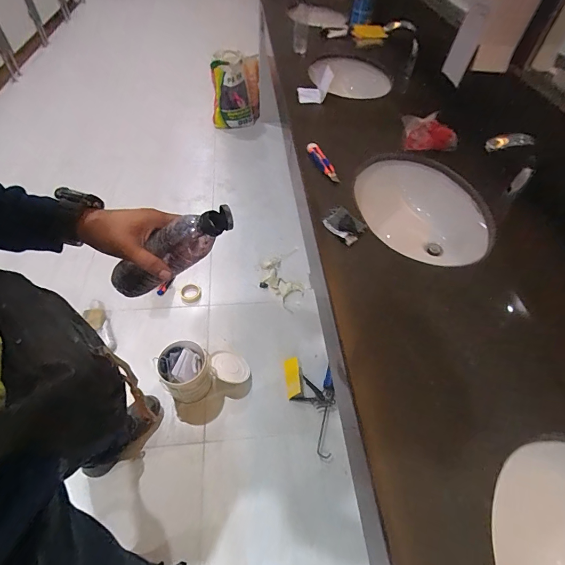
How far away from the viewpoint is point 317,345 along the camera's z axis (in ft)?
4.952

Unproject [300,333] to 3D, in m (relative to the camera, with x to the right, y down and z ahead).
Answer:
(0.082, 0.238, 1.563)

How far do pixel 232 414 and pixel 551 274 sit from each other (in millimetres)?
1151

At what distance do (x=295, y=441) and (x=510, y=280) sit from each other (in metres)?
0.915

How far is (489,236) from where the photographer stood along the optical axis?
952 mm

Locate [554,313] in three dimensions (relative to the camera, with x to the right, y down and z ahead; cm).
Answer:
(68.0, 7.8, 84.7)

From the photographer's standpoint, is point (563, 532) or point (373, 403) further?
point (373, 403)

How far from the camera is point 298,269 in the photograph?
1.792m

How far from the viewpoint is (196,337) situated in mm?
1549

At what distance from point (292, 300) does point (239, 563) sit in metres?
1.024

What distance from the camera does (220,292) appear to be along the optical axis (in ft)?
5.621

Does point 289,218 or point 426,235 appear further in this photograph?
point 289,218

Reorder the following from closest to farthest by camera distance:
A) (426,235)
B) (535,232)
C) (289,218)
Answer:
(535,232) → (426,235) → (289,218)

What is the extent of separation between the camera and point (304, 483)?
47.08 inches

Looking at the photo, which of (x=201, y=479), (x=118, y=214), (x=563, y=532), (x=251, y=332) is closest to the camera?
(x=118, y=214)

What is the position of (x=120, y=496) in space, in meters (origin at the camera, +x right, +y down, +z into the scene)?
(-0.557, 0.734, 1.161)

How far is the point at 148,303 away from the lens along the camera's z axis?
1.627 m

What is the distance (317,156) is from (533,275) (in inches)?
25.89

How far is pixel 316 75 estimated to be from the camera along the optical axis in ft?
4.018

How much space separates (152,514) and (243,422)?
414 millimetres

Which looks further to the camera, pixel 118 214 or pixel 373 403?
pixel 373 403

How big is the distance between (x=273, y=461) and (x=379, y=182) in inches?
41.80

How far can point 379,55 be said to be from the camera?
1412 mm
